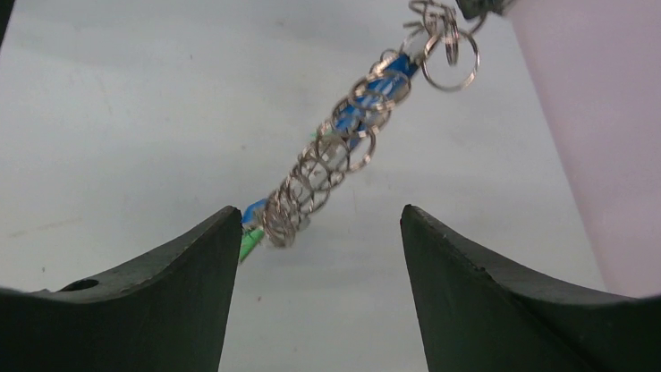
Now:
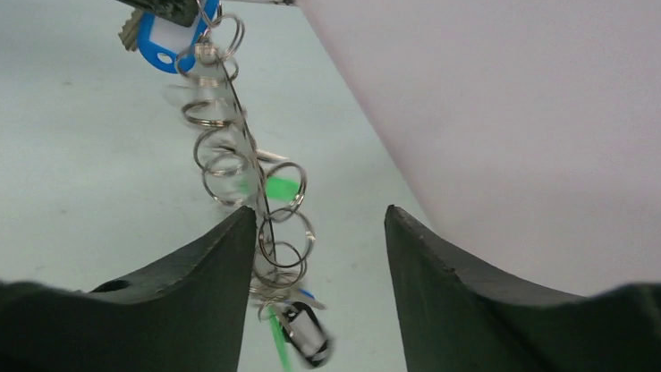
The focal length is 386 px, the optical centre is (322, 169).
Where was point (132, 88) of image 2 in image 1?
[336, 48]
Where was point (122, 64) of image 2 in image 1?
[333, 22]
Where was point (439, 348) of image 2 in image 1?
on the gripper
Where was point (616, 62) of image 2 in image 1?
out of view
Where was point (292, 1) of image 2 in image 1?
[504, 13]
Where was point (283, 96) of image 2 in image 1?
[477, 105]
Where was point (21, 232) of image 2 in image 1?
[203, 152]
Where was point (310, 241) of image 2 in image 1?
hidden
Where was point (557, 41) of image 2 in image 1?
out of view
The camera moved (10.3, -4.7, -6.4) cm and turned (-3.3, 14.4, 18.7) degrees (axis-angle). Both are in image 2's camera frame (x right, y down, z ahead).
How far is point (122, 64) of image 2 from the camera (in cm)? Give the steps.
In image 1: (333, 22)
Lens distortion: small
With the camera's turn undone = (333, 22) rotated by (3.3, -14.4, -18.7) degrees = (180, 10)
Shift in x = 180 − 122 = 58 px
Pixels from centre = 180 − 322 = -142 px
Depth = (focal length × move right − pixels from centre × move ahead) / shift = (386 × 10.3 − (-142) × (-6.4)) / 58 = (3975.8 − 908.8) / 58 = 3067 / 58 = 52.9 cm
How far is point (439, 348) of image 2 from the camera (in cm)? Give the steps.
In image 1: it moves with the camera, so can't triangulate
Depth by eye ≈ 8.2 cm
